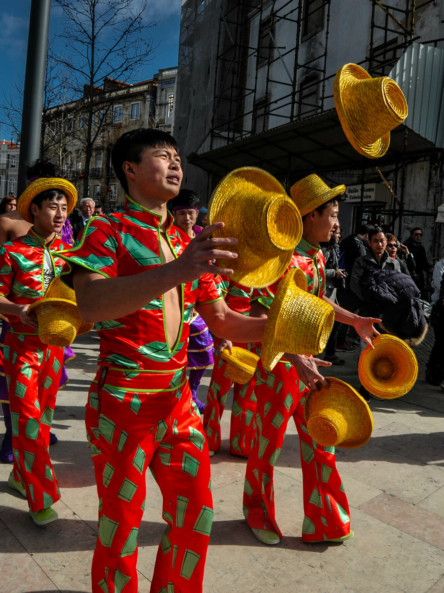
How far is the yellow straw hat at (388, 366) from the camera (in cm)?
264.1
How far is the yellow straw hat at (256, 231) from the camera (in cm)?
179.7
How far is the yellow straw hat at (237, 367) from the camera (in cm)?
276.6
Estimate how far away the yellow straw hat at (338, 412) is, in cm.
236.5
